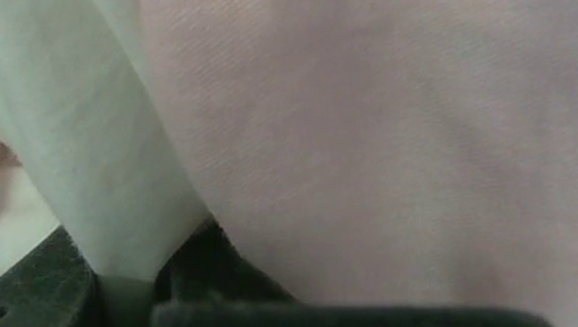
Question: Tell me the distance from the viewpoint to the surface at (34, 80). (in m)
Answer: 0.086 metres

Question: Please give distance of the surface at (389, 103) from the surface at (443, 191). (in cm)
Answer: 1.6 centimetres

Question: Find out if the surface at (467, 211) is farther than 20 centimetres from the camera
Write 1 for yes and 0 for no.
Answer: 0

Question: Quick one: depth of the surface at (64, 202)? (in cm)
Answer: 9.0 centimetres

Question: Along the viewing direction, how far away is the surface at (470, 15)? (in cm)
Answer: 9.9 centimetres

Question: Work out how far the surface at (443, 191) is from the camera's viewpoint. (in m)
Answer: 0.107 metres

